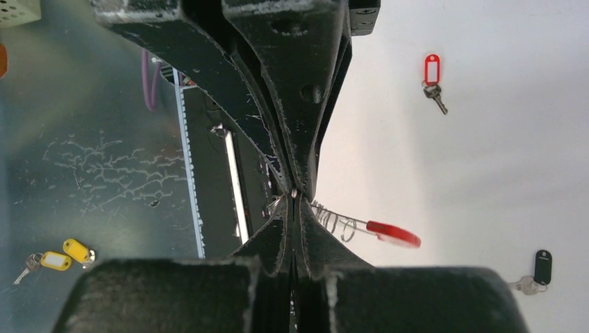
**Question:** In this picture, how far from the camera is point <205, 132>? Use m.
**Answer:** approximately 0.477 m

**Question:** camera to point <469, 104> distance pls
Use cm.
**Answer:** approximately 46.1 cm

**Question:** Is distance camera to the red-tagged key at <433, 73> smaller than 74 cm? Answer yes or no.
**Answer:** yes

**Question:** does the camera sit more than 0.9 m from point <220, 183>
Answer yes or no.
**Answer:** no

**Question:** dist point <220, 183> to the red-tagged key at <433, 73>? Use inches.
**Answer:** approximately 14.7 in

